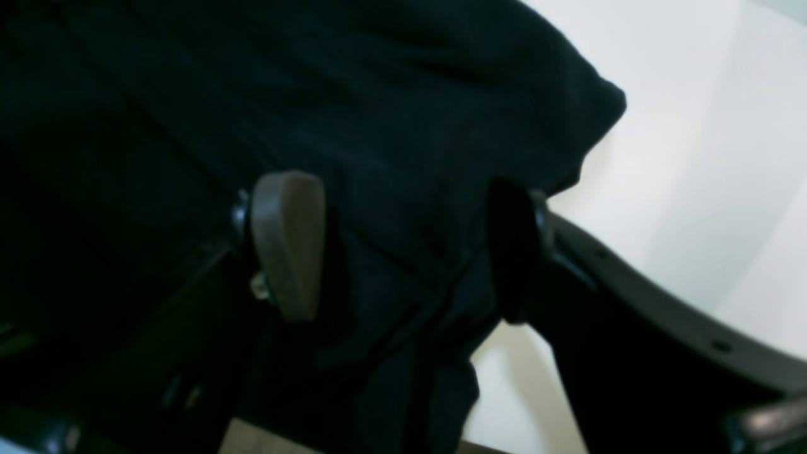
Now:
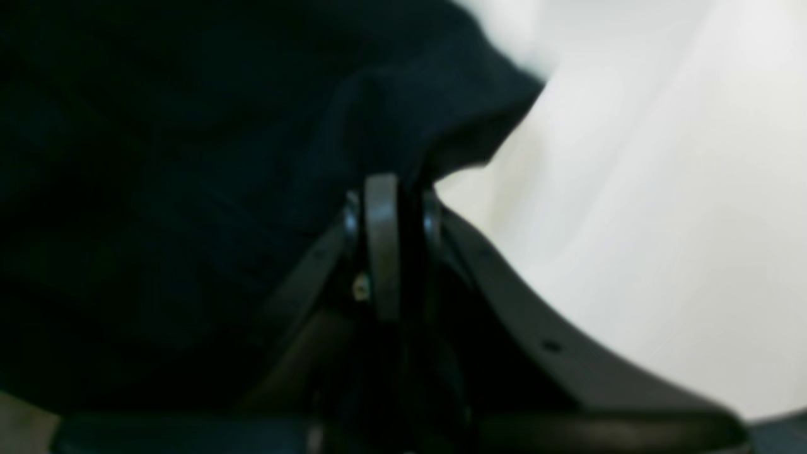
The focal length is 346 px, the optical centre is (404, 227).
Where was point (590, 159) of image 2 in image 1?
[749, 230]
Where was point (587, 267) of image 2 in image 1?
hidden
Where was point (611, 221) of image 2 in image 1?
[757, 297]
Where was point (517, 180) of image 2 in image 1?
[677, 238]
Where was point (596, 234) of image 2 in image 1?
[740, 308]
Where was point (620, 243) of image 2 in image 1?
[761, 321]
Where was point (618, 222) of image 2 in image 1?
[763, 299]
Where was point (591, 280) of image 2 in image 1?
hidden
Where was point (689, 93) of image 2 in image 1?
out of view
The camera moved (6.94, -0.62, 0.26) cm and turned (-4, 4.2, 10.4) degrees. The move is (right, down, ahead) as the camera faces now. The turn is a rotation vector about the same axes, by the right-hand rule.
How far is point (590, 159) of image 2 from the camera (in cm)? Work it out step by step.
Match in image 1: (749, 230)
Lens distortion: small
With the camera's turn undone = (749, 230) rotated by (4, -4.2, -10.4) degrees = (697, 150)
Disparity in x = 697 - 590 = 107 px
Pixels from centre = 697 - 404 = 293 px
Depth = (focal length * move right - pixels from centre * move ahead) / disparity = (346 * 6.94 - 293 * 0.26) / 107 = (2401.24 - 76.18) / 107 = 2325.06 / 107 = 21.7 cm
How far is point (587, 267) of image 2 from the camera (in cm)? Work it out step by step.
Match in image 1: hidden, so can't triangulate
Estimated depth ≈ 22.1 cm
